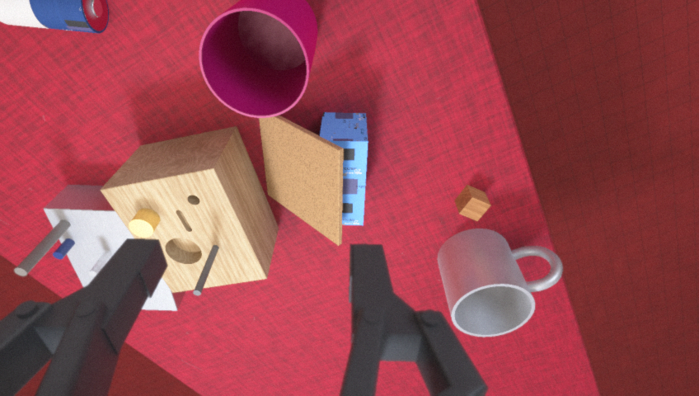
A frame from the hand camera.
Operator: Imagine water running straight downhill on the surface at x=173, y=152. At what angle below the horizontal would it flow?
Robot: Roughly 90°.
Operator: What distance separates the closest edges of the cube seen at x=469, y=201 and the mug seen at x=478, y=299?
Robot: Roughly 0.03 m.
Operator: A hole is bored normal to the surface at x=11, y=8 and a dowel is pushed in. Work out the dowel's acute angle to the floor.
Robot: Roughly 82°.
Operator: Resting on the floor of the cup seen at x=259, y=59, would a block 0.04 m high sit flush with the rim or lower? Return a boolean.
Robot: True
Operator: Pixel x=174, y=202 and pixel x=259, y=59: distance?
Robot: Roughly 0.13 m.
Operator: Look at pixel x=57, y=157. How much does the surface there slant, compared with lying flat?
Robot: Roughly 0°.
